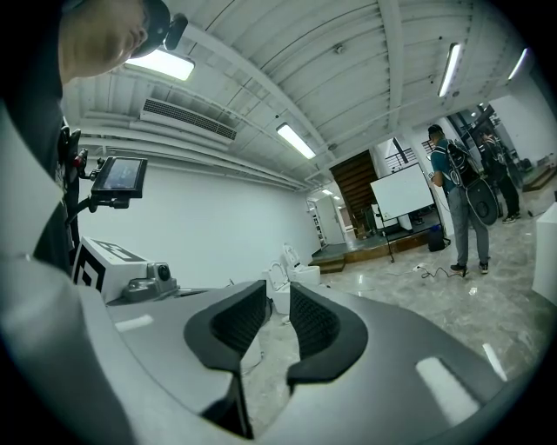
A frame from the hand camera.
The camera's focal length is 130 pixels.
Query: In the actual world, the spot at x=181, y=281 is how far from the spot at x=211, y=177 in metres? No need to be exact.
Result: 1.6 meters
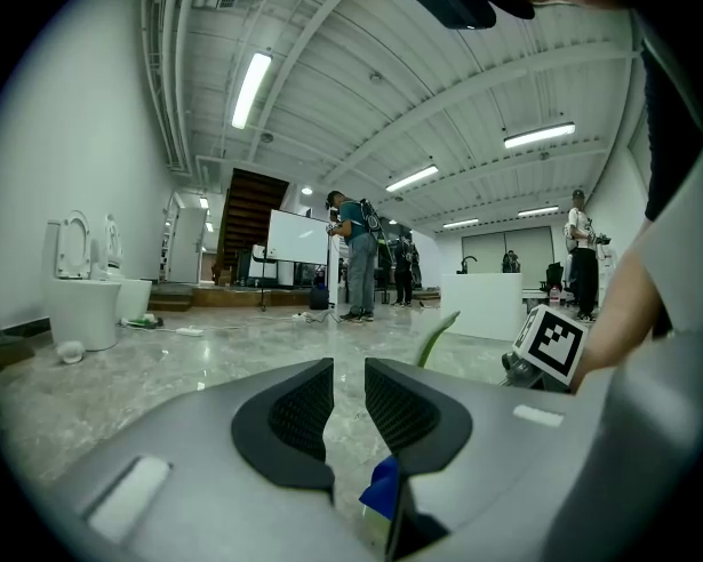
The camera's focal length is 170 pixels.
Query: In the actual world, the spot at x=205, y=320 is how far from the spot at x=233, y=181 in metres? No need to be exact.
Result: 3.0 meters
